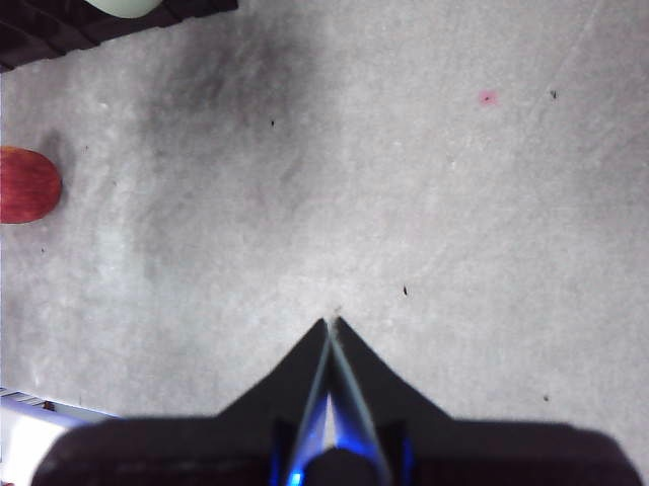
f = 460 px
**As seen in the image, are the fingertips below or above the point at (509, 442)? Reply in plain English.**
In the image, the fingertips are above the point at (509, 442).

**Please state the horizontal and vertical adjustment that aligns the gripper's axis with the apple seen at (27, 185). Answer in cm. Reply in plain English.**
Shift 28.0 cm to the left and 3.3 cm down.

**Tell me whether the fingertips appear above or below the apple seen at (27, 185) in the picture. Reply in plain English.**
The fingertips appear below the apple seen at (27, 185) in the picture.

